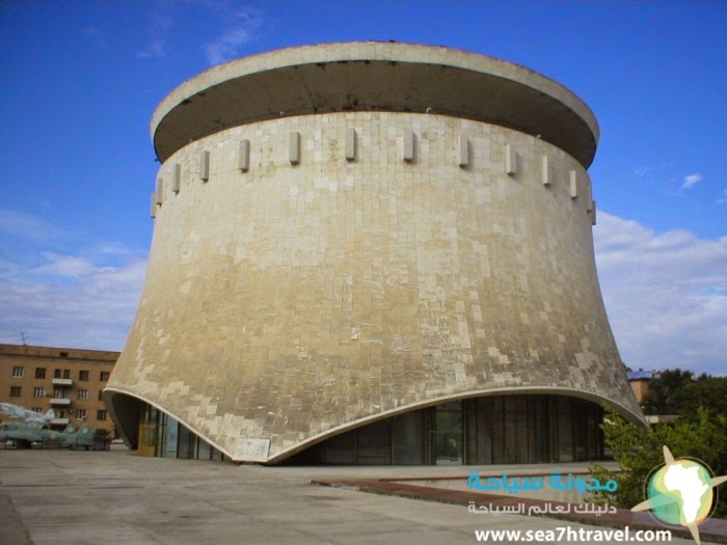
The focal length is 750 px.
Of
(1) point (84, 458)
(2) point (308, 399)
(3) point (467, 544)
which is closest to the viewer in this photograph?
(3) point (467, 544)

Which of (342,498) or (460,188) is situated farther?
(460,188)

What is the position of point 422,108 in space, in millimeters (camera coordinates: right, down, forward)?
(1891, -5287, 24125)

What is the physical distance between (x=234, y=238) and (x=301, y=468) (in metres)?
7.84

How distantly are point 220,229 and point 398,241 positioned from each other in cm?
583

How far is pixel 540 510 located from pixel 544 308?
14.0m

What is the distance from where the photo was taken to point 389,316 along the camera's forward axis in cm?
2091

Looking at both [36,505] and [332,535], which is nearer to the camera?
[332,535]

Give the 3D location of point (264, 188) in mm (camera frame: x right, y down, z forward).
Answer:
(-3090, -2621, 23328)

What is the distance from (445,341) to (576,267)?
6.90 meters

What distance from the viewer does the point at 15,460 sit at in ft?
70.5

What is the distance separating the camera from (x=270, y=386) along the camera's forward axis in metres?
20.1

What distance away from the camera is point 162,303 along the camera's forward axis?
2466 cm

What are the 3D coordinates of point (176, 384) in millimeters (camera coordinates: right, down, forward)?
(-5461, 3268, 21812)

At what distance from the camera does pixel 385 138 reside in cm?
2302

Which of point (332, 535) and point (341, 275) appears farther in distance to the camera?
point (341, 275)

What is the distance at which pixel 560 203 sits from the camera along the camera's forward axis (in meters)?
25.4

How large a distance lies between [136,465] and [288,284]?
6.34 metres

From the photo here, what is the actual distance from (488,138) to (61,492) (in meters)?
16.7

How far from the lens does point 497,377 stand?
20547 mm

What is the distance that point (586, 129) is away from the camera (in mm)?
27172

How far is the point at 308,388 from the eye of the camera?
19875 millimetres

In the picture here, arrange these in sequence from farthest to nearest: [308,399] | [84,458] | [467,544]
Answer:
[84,458] > [308,399] > [467,544]
